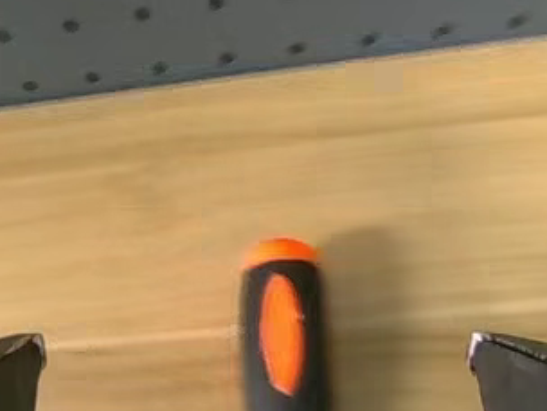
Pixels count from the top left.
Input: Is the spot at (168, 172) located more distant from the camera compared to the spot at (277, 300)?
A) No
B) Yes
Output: B
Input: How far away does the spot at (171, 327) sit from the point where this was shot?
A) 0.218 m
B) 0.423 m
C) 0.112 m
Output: A
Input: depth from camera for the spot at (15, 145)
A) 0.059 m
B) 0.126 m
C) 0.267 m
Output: C
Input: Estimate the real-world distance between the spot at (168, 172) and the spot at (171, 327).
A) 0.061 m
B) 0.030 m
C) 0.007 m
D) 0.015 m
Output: A
